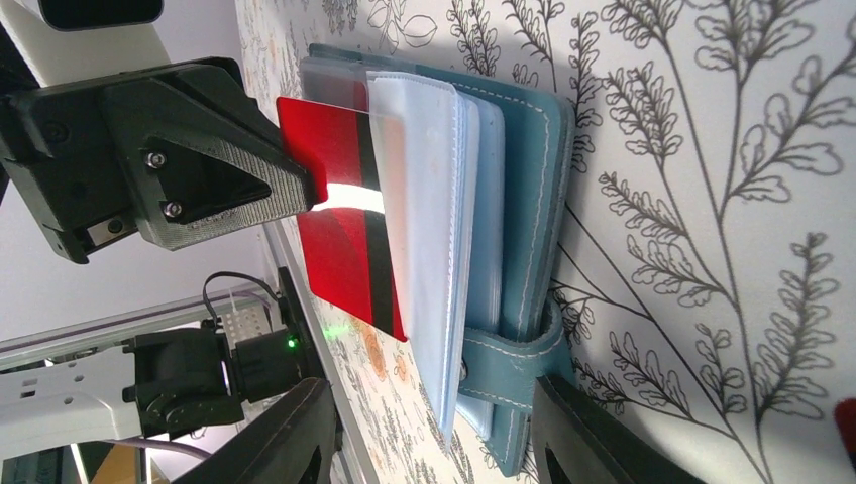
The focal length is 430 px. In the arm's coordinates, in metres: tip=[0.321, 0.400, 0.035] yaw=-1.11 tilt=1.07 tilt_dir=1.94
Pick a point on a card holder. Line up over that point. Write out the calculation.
Card holder: pixel (539, 135)
Spot straight below the gripper: (494, 378)
Offset right in the picture ≈ 0.004 m
Offset up in the picture ≈ 0.056 m
Picture right, in the arm's axes = (cos(yaw), sin(yaw)) = (cos(-1.11), sin(-1.11)) = (0.445, -0.896)
Picture up, in the arm's axes = (-sin(yaw), cos(yaw)) = (0.896, 0.445)
Move = offset right × picture right + offset up × picture up = 0.004 × (0.445, -0.896) + 0.056 × (0.896, 0.445) = (0.052, 0.021) m
New position = tip + move = (0.321, 0.400) + (0.052, 0.021) = (0.373, 0.421) m
Distance to move = √(0.052² + 0.021²) = 0.056 m
Lined up already (within 0.02 m)? 0.056 ≥ 0.02, so no
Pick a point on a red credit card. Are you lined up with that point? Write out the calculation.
Red credit card: pixel (325, 130)
Spot straight below the gripper: (494, 378)
Offset right in the picture ≈ -0.076 m
Offset up in the picture ≈ 0.051 m
Picture right, in the arm's axes = (cos(yaw), sin(yaw)) = (cos(-1.11), sin(-1.11)) = (0.445, -0.896)
Picture up, in the arm's axes = (-sin(yaw), cos(yaw)) = (0.896, 0.445)
Move = offset right × picture right + offset up × picture up = -0.076 × (0.445, -0.896) + 0.051 × (0.896, 0.445) = (0.012, 0.091) m
New position = tip + move = (0.321, 0.400) + (0.012, 0.091) = (0.333, 0.491) m
Distance to move = √(0.012² + 0.091²) = 0.092 m
Lined up (within 0.02 m)? 0.092 ≥ 0.02, so no
